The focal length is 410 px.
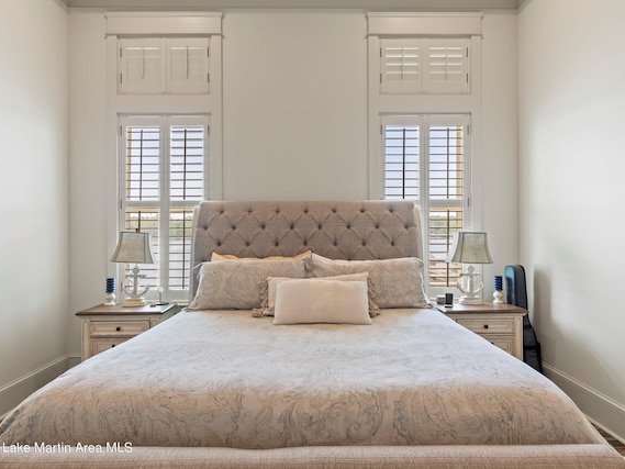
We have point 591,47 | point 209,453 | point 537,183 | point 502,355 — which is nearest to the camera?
point 209,453

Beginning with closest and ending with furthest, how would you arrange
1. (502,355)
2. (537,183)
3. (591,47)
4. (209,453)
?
(209,453) < (502,355) < (591,47) < (537,183)

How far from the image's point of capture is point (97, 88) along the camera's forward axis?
11.4 ft

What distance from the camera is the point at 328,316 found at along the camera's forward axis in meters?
2.32

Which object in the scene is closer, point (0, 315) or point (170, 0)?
point (0, 315)

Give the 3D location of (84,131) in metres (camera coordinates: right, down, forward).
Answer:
(-1.93, -0.87, 3.47)

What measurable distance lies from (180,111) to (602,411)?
3.72m

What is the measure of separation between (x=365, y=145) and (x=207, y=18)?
66.3 inches

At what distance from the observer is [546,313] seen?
10.4 feet

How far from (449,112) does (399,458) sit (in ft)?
9.85

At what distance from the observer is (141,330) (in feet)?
9.66

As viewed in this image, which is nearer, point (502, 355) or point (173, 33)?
point (502, 355)

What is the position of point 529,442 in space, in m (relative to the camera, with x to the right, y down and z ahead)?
(0.66, 0.63, 1.25)

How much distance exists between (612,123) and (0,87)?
3.92m

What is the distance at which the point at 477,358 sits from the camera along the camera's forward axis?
1.60m

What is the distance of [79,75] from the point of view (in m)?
3.47

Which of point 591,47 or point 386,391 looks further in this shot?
point 591,47

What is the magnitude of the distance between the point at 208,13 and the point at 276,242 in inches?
78.2

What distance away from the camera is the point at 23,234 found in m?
2.96

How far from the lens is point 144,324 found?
9.69 ft

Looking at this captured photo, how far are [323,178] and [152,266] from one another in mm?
1617

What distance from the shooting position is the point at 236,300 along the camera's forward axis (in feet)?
8.78

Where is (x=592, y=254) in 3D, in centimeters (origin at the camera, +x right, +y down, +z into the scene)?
(180, 13, 267)
